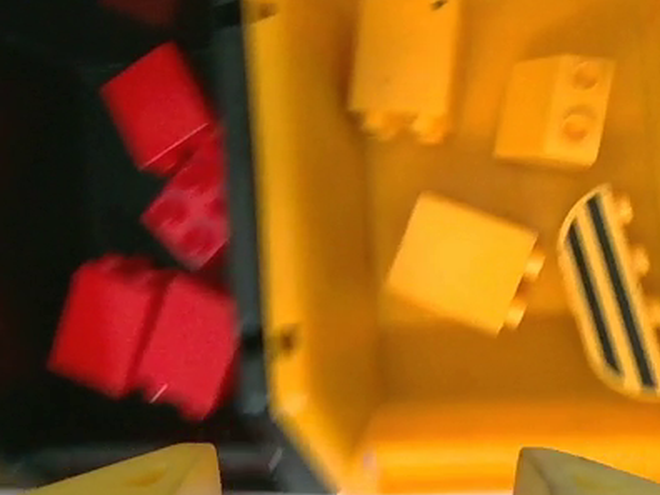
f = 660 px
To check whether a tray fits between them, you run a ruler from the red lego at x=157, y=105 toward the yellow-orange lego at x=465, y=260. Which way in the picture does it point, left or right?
right
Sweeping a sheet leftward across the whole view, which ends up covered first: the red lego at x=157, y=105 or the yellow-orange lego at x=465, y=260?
the yellow-orange lego
